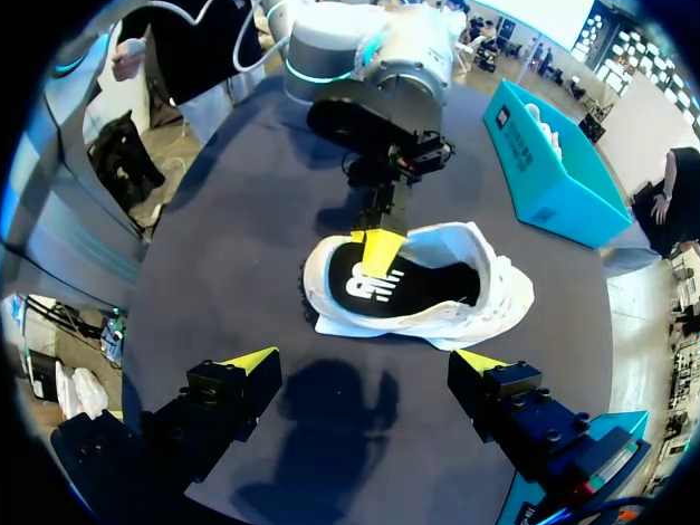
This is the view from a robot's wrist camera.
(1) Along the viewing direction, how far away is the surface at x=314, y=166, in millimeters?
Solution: 364 millimeters
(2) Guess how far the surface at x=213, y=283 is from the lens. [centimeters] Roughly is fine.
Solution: 28 centimeters
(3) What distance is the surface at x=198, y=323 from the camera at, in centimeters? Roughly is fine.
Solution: 26 centimeters
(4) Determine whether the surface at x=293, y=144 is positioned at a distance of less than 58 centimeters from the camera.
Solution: yes
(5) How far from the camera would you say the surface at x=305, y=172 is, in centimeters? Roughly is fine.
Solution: 36 centimeters
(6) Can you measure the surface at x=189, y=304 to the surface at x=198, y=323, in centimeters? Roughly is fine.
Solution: 3 centimeters
